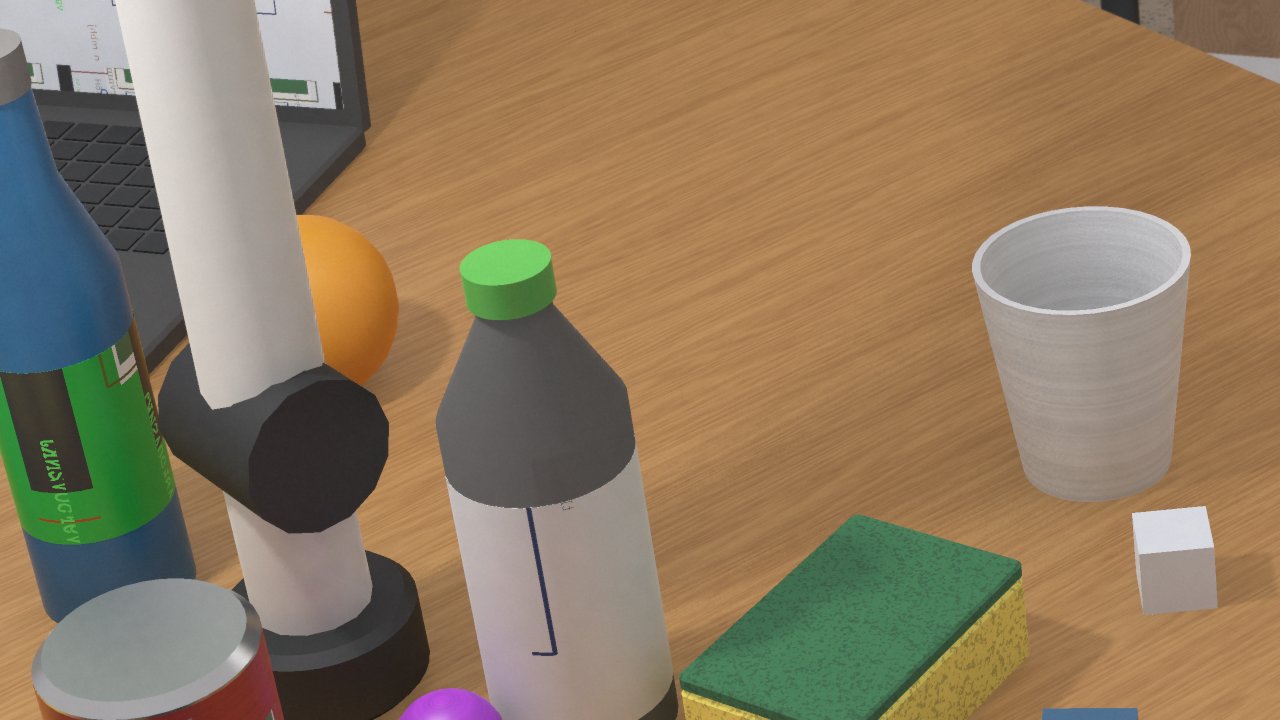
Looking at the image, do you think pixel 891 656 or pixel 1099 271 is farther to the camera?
pixel 1099 271

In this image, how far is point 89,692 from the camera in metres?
1.038

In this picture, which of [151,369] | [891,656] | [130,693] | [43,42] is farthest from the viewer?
[43,42]

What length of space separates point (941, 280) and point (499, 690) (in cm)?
34.5

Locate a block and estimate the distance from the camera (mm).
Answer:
(1175, 560), 1171 mm

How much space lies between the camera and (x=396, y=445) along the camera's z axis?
4.435 feet

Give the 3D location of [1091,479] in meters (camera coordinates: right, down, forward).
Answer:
(0.168, 0.044, 1.242)

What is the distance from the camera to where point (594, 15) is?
5.517 ft

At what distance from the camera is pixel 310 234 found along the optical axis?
1359 mm

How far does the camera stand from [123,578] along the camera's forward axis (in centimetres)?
125.5

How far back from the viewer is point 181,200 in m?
1.098

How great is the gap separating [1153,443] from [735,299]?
0.238m

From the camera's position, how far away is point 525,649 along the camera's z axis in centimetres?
112.6

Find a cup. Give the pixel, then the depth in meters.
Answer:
(1092, 361), 1.207 meters

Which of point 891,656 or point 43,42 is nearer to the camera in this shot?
point 891,656

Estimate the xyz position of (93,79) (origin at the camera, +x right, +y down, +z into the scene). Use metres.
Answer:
(-0.267, -0.137, 1.632)

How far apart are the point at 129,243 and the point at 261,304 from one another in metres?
0.407

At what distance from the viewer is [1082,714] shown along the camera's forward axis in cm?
109.0

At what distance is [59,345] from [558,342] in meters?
0.215
